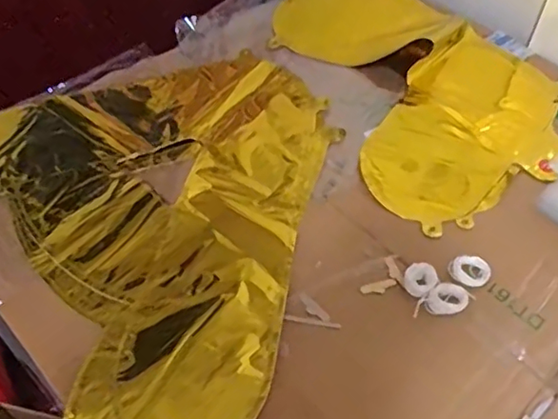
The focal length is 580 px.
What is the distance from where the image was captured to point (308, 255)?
44.8 centimetres

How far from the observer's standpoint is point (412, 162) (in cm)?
51.2

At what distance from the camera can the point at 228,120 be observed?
0.543m

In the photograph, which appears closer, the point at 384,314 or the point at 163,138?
the point at 384,314

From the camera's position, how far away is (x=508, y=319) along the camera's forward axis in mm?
422

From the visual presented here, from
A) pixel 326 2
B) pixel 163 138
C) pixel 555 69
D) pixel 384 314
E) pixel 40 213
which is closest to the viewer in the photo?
pixel 384 314

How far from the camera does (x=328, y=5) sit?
680mm

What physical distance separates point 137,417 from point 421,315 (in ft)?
0.680

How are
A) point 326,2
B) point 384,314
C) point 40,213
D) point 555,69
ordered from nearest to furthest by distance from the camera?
point 384,314
point 40,213
point 555,69
point 326,2

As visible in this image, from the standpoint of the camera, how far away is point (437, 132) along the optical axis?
536 millimetres

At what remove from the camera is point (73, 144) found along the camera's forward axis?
0.516 meters

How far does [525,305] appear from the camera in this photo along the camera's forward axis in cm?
43.1

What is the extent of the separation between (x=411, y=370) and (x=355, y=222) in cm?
12.7

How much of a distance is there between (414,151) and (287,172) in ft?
0.390

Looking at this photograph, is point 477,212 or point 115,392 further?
point 477,212

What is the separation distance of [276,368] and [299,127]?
0.235m

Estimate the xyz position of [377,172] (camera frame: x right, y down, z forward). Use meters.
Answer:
(0.087, -0.032, 0.505)

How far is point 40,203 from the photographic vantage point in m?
0.481

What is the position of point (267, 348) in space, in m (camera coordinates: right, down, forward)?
(-0.008, 0.096, 0.401)

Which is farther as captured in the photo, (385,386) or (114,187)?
(114,187)

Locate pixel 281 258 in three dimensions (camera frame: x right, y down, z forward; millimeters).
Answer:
(2, 38, 445)

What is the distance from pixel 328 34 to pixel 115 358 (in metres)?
0.426

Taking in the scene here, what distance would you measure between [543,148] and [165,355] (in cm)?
38.1
